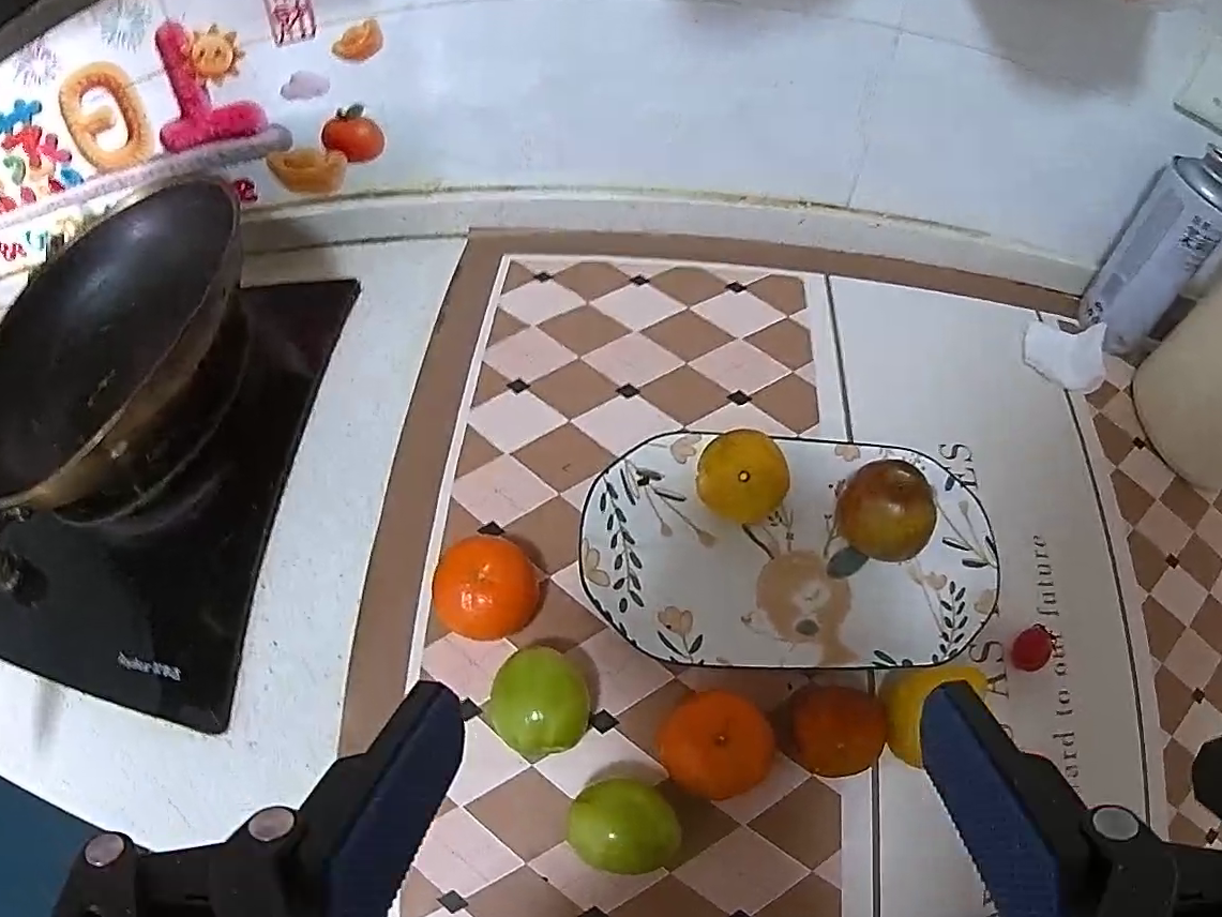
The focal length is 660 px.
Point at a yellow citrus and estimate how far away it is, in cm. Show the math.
Pixel: (738, 479)
Edge pixels: (696, 477), (789, 477)
Apparent span = 789 - 696 = 93 px
Actual span ≈ 5.7 cm
Distance = focal length × actual span / apparent span = 660 × 5.7 / 93 = 40.5 cm
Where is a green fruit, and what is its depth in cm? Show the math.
Pixel: (536, 706)
Edge pixels: (501, 665), (578, 742)
Apparent span = √((578 - 501)² + (742 - 665)²) = 109 px
Actual span ≈ 5.8 cm
Distance = focal length × actual span / apparent span = 660 × 5.8 / 109 = 35.1 cm
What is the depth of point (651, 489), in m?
0.434
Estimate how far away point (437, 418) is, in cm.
46.0
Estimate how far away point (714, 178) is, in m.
0.524
